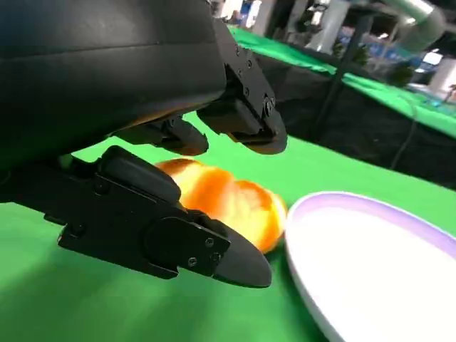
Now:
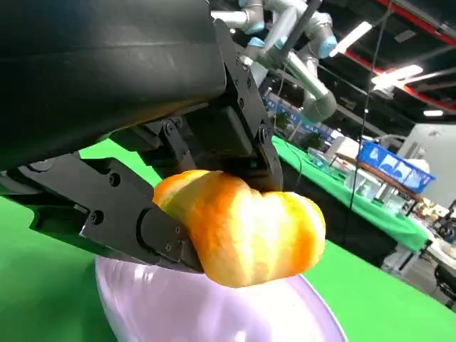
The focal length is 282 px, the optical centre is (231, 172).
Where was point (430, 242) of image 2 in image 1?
out of view
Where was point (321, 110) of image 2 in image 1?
[424, 36]
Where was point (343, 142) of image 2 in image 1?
[453, 68]
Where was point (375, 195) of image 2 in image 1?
out of view
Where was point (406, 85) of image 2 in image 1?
out of view
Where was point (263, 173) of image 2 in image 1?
moved
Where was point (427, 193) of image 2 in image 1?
out of view
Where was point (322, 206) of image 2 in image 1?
[446, 154]
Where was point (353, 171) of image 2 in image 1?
out of view
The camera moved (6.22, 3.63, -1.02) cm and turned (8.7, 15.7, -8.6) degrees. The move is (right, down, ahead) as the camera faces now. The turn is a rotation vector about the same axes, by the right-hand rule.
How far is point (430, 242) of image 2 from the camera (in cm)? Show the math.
In image 1: out of view, so can't triangulate
Depth by eye ~ 83.5 cm
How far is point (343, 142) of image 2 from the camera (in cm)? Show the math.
In image 1: (453, 68)
Lens distortion: small
Corrected for the turn = (453, 68) rotated by (-8.7, -15.7, 8.6) degrees = (351, 149)
Parallax in x = 351 - 343 = 8 px, too small to triangulate
Depth by eye ~ 205.0 cm
